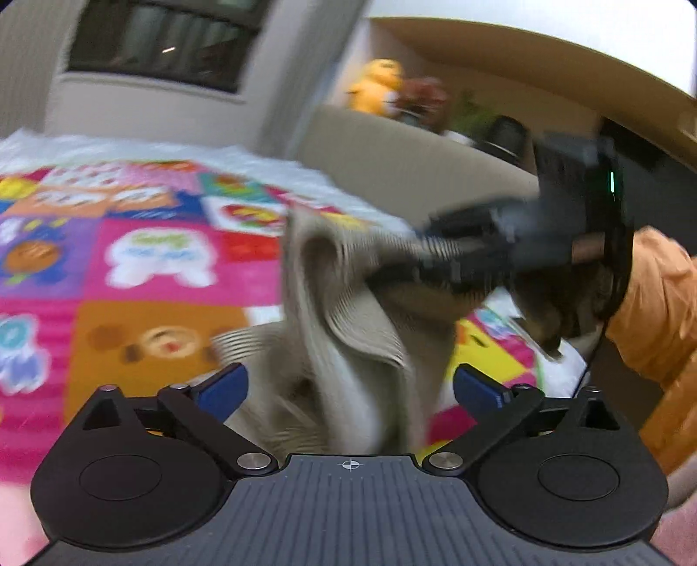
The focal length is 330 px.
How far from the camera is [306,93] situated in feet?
6.33

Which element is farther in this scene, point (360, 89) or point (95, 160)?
point (360, 89)

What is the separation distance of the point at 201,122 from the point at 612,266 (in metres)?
2.21

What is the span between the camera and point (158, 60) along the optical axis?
1.38 meters

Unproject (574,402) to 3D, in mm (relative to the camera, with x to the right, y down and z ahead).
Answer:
(67, 34, 77)

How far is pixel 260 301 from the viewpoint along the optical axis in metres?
0.37

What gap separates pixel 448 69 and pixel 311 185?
3.861 ft

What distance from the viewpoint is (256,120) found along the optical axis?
1965mm

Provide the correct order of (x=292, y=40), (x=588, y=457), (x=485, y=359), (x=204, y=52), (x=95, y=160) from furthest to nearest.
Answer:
(x=292, y=40), (x=204, y=52), (x=95, y=160), (x=485, y=359), (x=588, y=457)

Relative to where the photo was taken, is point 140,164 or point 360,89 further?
point 360,89

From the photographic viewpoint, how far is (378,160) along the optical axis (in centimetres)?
112.4

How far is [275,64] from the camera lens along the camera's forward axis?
1.81m

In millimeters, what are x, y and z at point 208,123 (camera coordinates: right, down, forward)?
(-926, -1072, 1777)

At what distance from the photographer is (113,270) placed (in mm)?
300

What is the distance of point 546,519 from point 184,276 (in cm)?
39.1

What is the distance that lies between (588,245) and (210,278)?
38.1 centimetres

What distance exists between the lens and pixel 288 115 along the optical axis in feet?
6.50

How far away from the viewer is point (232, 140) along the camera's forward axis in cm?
194.3

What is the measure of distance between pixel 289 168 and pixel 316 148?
209 millimetres

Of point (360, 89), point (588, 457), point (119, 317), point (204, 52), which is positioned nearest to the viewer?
point (588, 457)

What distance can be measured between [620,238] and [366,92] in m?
1.43

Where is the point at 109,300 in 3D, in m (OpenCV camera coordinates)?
(-0.241, 0.012, 0.261)

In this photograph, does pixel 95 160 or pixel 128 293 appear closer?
pixel 128 293
